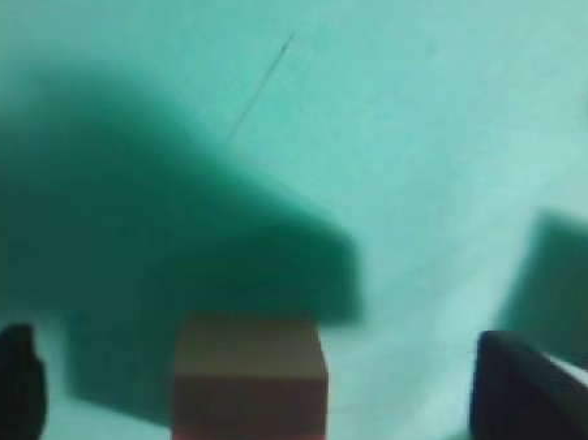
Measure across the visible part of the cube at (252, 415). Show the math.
True span ~ 2.7 cm
Opposite edges: (174, 415), (325, 415)
Span in the image = 325 - 174 = 151 px
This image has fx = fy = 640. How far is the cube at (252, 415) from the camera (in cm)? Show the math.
Distance from the camera = focal length * true span / span in the image = 640 * 2.7 / 151 = 11.4 cm
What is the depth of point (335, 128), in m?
0.15
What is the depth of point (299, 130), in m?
0.15
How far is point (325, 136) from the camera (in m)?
0.15
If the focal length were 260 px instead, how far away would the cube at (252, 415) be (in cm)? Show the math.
Distance from the camera = focal length * true span / span in the image = 260 * 2.7 / 151 = 4.6 cm
